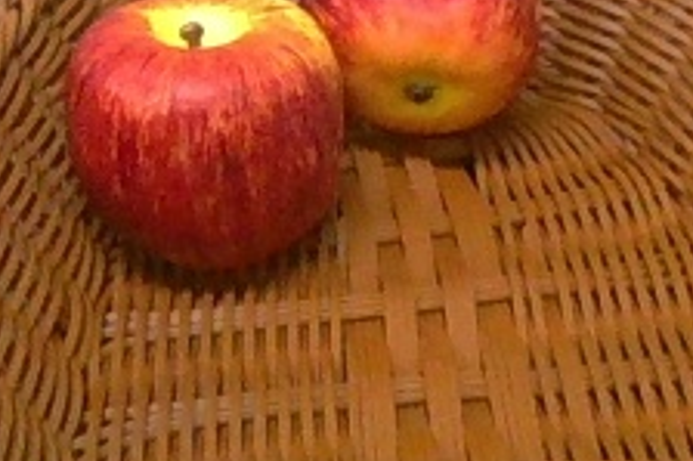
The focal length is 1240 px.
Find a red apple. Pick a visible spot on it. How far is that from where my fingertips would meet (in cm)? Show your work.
Where the fingertips would meet: at (423, 330), depth ≈ 10.2 cm
Red apple: at (202, 85), depth ≈ 29.4 cm
Forward = object depth - fingertip depth = 29.4 - 10.2 = 19.2 cm
Right of the fingertips ≈ -3.6 cm
Down from the fingertips ≈ -1.8 cm
Distance = sqrt(forward^2 + right^2 + down^2) = sqrt(19.2^2 + (-3.6)^2 + (-1.8)^2) = 19.6 cm
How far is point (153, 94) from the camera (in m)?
0.29
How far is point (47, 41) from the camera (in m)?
0.35
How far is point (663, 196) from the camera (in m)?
0.36
